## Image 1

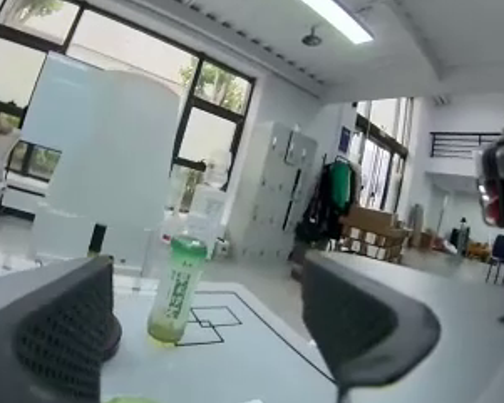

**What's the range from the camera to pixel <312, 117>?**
Maybe 13.6 feet.

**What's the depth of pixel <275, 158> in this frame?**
I'd say 10.6 feet.

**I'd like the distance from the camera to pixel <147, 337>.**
It's roughly 1.3 feet from the lens.

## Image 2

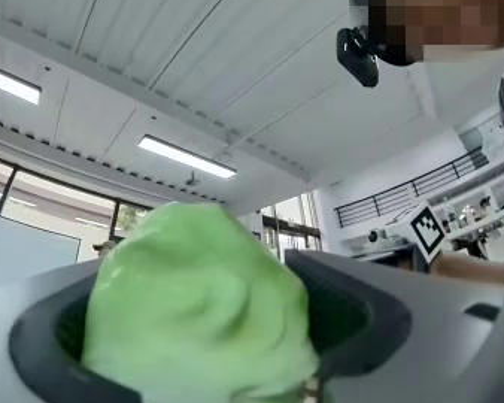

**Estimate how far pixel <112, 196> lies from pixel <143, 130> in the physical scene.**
The distance is about 5.6 feet.

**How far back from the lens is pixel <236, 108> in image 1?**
Roughly 11.8 feet.

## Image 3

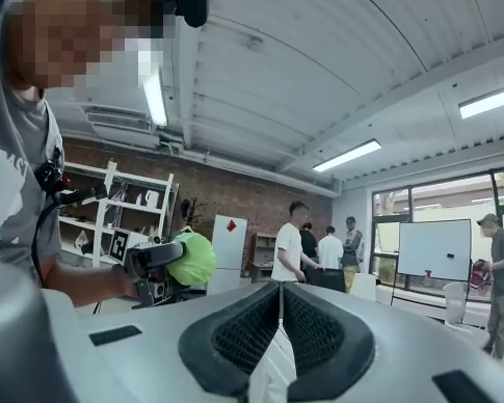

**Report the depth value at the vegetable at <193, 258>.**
0.8 feet from the camera.

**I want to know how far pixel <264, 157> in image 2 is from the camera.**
Around 9.4 feet.

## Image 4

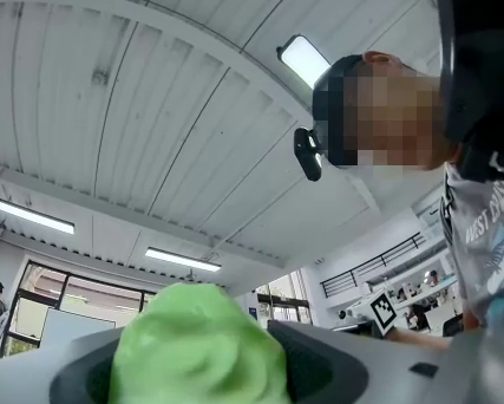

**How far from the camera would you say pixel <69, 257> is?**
Estimated at 7.1 feet.

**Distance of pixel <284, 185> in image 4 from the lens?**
The depth is 7.1 feet.

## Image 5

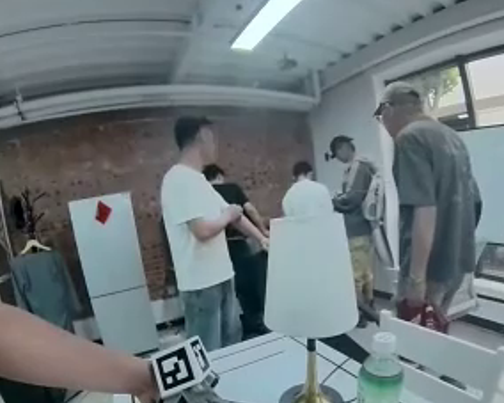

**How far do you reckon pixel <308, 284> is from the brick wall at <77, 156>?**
It comes to 9.7 feet.

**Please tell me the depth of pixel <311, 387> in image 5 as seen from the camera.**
1.3 feet, roughly.

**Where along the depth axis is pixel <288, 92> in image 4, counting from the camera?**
Looks like 4.1 feet.

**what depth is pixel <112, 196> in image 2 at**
It's about 11.0 feet away.

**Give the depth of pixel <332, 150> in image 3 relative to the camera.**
Approximately 8.1 feet.

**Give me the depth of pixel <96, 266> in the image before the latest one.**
Depth: 8.1 feet.

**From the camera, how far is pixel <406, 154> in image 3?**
I'd say 6.2 feet.

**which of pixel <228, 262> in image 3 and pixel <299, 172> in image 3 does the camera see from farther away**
Pixel <299, 172> in image 3 is farther.

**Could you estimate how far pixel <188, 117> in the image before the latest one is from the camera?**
About 4.7 feet from the camera.

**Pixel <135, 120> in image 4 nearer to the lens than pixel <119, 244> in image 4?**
Yes

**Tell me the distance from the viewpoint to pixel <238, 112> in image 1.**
Around 11.9 feet.

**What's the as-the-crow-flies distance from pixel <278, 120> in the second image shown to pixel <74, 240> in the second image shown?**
Looks like 9.3 feet.

